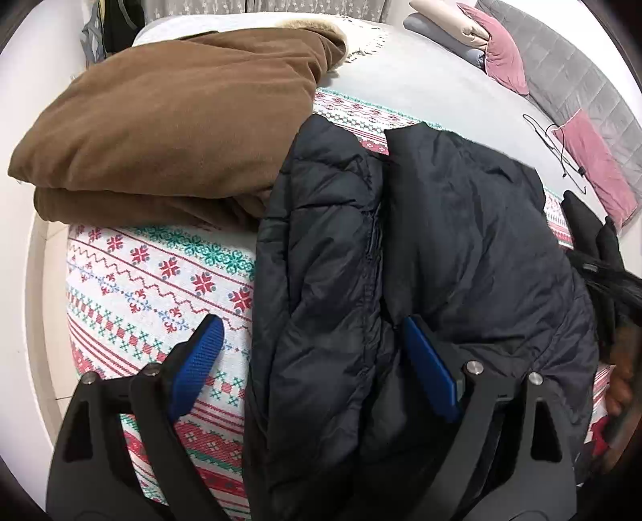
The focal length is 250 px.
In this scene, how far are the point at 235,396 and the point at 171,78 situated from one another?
0.813ft

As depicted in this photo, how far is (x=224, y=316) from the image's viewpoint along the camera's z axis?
0.147m

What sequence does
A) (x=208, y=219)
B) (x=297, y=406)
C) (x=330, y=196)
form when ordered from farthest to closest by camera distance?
(x=208, y=219) > (x=330, y=196) > (x=297, y=406)

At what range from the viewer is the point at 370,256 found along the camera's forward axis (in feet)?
0.355

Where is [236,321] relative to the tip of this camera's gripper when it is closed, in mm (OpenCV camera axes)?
(-47, 7, 18)

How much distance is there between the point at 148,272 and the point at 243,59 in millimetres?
217

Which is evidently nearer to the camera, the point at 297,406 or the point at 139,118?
the point at 297,406

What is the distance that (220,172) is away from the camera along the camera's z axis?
12.8 centimetres

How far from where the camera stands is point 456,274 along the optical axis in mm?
107

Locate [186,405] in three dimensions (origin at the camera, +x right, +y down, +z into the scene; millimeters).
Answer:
(-44, 53, 68)

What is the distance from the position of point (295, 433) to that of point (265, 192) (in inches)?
4.91

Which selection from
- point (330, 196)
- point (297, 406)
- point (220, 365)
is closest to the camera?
point (297, 406)

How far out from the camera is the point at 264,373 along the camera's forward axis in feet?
0.319

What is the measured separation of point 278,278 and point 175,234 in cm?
10.9

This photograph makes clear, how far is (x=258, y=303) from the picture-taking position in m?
0.108

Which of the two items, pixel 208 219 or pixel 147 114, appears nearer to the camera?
pixel 147 114

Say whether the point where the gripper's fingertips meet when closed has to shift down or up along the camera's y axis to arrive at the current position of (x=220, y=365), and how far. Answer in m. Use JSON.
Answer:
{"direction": "down", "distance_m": 0.032}

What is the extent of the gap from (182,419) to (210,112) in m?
0.190

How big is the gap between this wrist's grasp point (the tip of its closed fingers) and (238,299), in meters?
0.053

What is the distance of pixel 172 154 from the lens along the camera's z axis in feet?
0.380

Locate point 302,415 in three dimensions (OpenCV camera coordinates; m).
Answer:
(-0.003, 0.062, 0.082)

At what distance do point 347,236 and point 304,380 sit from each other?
0.194ft

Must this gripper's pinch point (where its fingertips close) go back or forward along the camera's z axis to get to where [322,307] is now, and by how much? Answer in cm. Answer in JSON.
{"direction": "back", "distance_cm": 3.6}

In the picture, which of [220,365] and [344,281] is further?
[220,365]

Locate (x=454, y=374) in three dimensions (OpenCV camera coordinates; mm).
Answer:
(47, 39, 64)

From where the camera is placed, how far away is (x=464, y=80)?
1.795ft

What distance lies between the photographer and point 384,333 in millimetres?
108
